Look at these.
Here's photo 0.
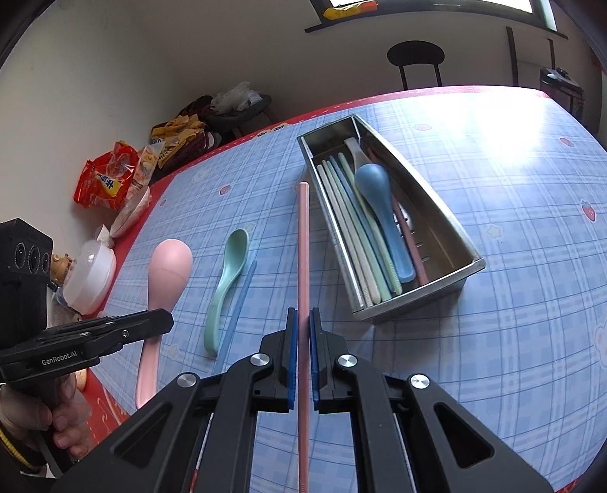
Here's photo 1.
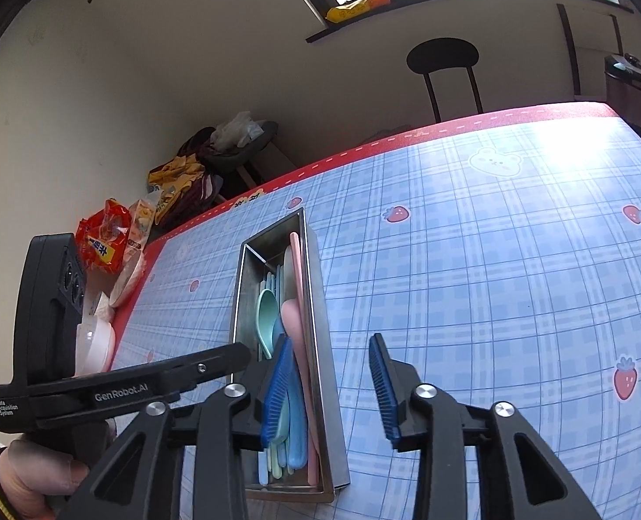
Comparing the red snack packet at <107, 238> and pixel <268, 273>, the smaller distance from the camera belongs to pixel <268, 273>.
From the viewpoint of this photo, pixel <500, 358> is 146 millimeters away.
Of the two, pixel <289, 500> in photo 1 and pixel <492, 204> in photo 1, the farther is pixel <492, 204> in photo 1.
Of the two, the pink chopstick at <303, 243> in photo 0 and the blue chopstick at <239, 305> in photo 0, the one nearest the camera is the pink chopstick.
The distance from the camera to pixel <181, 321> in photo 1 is 393 millimeters.
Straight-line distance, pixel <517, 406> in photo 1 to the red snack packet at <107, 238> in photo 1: 1004 millimeters.
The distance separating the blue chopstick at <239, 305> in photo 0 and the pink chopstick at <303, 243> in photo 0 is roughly 129 millimeters.
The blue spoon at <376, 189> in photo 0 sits 218 millimeters from the camera.
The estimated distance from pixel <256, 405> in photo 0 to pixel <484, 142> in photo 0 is 364 millimeters.
